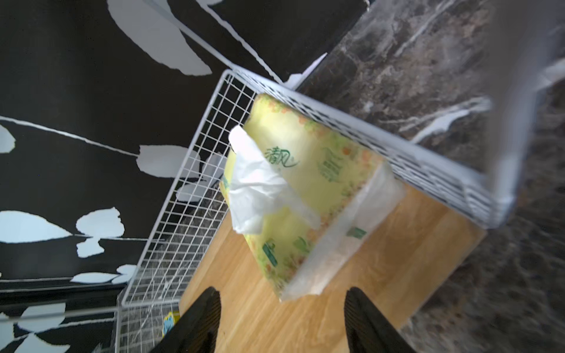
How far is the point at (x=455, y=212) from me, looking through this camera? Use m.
0.105 m.
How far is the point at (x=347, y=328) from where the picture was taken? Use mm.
87 mm.
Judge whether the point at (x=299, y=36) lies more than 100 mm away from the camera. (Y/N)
Y.
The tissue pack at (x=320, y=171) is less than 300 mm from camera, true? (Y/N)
Y.
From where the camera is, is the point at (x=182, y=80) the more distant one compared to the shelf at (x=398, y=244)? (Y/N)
Y.
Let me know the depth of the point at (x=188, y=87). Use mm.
232 mm.
